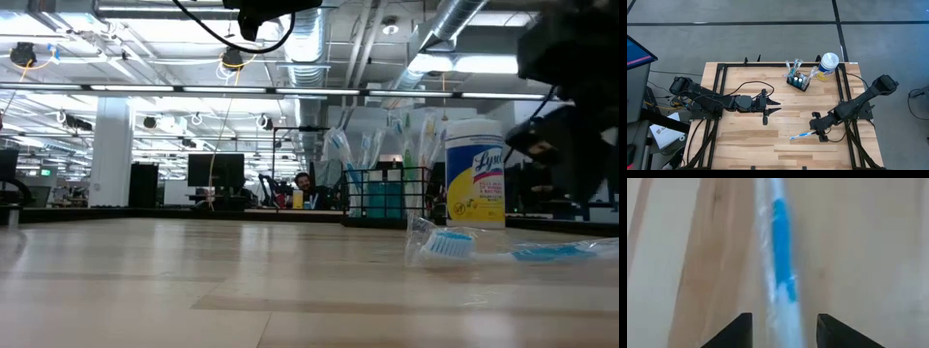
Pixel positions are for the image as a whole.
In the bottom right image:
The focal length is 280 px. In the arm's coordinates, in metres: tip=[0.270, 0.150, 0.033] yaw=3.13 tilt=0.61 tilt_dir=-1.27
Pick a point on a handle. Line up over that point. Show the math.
Handle: pixel (781, 284)
Where the gripper would land: (793, 327)
Error right in the picture ≈ -0.006 m
Error up in the picture ≈ 0.023 m
Picture right, in the arm's axes = (cos(yaw), sin(yaw)) = (cos(3.13), sin(3.13)) = (-1.000, 0.012)
Picture up, in the arm's axes = (-sin(yaw), cos(yaw)) = (-0.012, -1.000)
Move = error right × picture right + error up × picture up = -0.006 × (-1.000, 0.012) + 0.023 × (-0.012, -1.000) = (0.006, -0.023) m
New position = tip + move = (0.270, 0.150) + (0.006, -0.023) = (0.276, 0.127) m
Length of the move = √(0.006² + (-0.023)²) = 0.024 m
Already lined up (within 0.02 m)? 0.024 ≥ 0.02, so no
